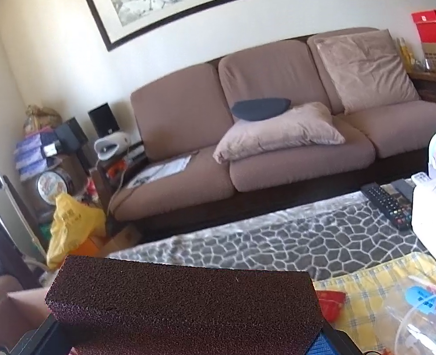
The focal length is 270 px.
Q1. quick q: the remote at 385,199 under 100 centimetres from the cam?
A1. yes

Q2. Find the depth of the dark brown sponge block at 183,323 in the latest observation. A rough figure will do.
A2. about 7 centimetres

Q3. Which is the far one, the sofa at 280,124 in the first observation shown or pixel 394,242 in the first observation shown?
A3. the sofa at 280,124 in the first observation shown

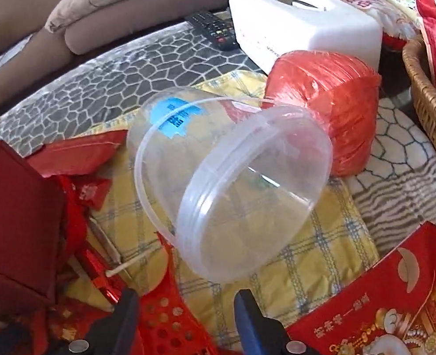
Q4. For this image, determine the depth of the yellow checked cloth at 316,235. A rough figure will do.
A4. about 20 centimetres

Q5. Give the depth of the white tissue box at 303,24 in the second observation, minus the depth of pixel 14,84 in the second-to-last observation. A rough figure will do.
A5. -156 centimetres

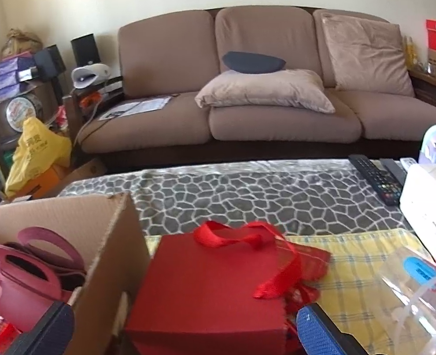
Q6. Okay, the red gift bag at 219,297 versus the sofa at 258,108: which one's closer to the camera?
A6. the red gift bag

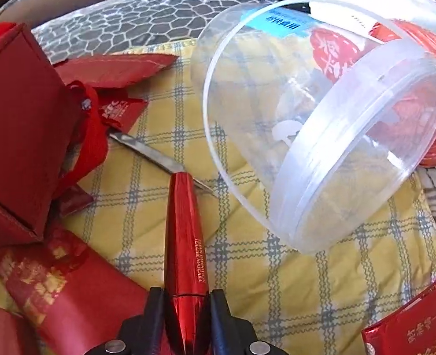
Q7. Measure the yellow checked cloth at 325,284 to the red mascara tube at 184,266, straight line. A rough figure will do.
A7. about 8 centimetres

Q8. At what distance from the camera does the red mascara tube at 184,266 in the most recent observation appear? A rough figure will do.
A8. about 12 centimetres

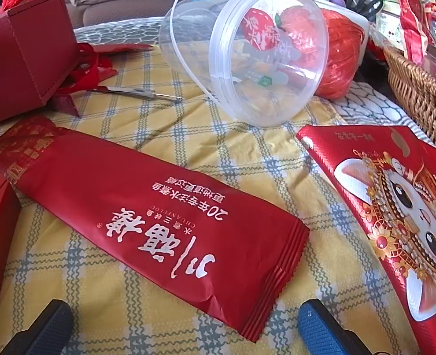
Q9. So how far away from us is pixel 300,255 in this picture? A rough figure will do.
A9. about 13 centimetres

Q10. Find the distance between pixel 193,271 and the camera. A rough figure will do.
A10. about 11 centimetres

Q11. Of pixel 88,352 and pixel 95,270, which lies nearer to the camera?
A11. pixel 88,352

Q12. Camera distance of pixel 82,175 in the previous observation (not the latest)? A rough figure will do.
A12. about 16 centimetres

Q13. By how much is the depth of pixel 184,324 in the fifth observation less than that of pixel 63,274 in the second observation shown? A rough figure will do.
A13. 11 centimetres

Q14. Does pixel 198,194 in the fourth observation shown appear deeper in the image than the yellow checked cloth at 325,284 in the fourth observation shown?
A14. yes

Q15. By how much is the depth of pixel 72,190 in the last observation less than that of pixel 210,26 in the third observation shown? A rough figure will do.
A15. 133 centimetres

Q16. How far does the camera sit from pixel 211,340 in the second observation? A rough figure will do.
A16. about 16 centimetres

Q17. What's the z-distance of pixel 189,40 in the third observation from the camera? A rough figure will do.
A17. about 148 centimetres

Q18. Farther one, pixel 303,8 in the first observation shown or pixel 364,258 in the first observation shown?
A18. pixel 303,8 in the first observation shown

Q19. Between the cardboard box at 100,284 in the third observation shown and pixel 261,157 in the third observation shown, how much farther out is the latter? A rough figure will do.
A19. about 94 centimetres

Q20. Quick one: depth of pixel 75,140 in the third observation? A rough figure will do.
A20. about 116 centimetres

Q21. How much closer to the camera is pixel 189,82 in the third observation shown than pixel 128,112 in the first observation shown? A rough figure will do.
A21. 35 centimetres

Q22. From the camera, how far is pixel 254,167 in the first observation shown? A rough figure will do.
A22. about 110 centimetres

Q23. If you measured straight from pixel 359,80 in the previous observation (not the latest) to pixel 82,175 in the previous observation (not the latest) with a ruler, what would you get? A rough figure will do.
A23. about 16 centimetres

